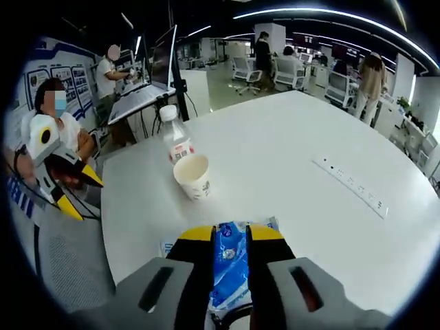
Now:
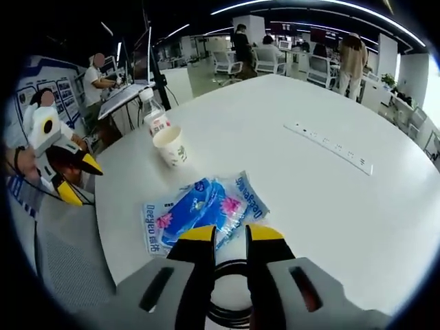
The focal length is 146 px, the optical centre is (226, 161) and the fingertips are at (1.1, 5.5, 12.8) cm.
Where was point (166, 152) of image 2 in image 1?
[190, 188]
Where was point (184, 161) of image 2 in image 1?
[207, 195]
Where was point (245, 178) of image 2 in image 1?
[275, 227]
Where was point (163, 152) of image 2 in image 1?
[186, 188]
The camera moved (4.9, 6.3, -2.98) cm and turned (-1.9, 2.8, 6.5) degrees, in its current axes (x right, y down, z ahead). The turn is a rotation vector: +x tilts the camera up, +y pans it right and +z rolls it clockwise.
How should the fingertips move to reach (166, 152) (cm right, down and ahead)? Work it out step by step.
Match in image 1: (190, 188)
Lens distortion: small
Corrected for the turn = (190, 188) rotated by (1.9, -2.8, -6.5) degrees = (186, 188)
Parallax in y = 188 − 152 = 36 px
Pixels from centre = 188 − 161 = 27 px
Depth = (focal length × move down − pixels from centre × move ahead) / parallax = (146 × 6.3 − 27 × (-2.98)) / 36 = (919.8 − (-80.46)) / 36 = 1000.26 / 36 = 27.8 cm
Right of the camera ≈ -12.1 cm
Down from the camera ≈ -1.8 cm
From the fingertips = (right, down, depth) − fingertips = (-12.1, -1.8, 27.8) − (1.1, 5.5, 12.8) = (-13.2, -7.3, 15.0) cm
Is that point where the fingertips would close? no
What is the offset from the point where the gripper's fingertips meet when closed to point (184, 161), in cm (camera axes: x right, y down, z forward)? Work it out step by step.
Match in image 1: (207, 195)
Lens distortion: small
Corrected for the turn = (207, 195) rotated by (1.9, -2.8, -6.5) degrees = (204, 192)
Parallax in y = 192 − 161 = 31 px
Pixels from centre = 192 − 161 = 31 px
Depth = (focal length × move down − pixels from centre × move ahead) / parallax = (146 × 6.3 − 31 × (-2.98)) / 31 = (919.8 − (-92.38)) / 31 = 1012.18 / 31 = 32.7 cm
Right of the camera ≈ -9.6 cm
Down from the camera ≈ 0.0 cm
From the fingertips = (right, down, depth) − fingertips = (-9.6, 0.0, 32.7) − (1.1, 5.5, 12.8) = (-10.7, -5.5, 19.9) cm
Is that point where the fingertips would close? no
